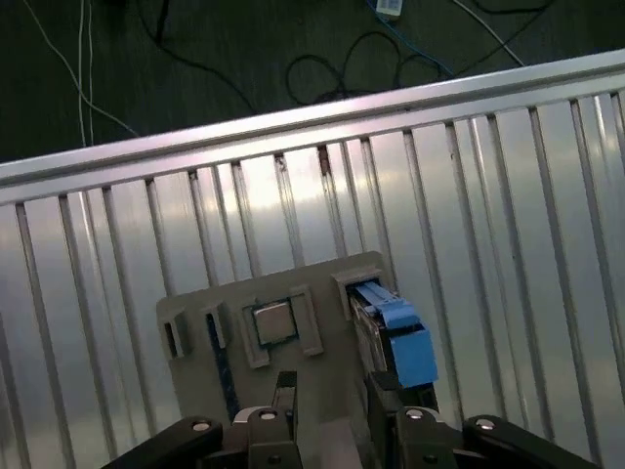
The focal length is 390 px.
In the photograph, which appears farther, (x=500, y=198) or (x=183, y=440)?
(x=500, y=198)

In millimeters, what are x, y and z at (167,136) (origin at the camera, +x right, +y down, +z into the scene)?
(-129, -93, 348)

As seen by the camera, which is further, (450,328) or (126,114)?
(126,114)

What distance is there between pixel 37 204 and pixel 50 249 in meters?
0.042

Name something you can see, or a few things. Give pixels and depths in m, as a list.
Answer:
- processor chip (271,320): 0.337 m

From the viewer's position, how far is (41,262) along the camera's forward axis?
34.6 centimetres

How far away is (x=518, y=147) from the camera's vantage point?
361 mm

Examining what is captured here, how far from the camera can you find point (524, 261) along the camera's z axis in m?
0.361

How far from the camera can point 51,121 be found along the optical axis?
1166mm

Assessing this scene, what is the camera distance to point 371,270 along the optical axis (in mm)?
336

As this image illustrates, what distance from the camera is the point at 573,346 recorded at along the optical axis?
1.190ft

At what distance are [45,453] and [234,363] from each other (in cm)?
19.1

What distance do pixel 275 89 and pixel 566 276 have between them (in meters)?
1.017

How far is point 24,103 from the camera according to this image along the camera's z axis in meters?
1.165

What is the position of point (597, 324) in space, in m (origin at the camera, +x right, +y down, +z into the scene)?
(0.271, 0.081, 0.362)

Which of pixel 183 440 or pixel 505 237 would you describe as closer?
pixel 183 440

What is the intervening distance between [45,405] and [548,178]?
50.9 centimetres

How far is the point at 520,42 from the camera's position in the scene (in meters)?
1.237
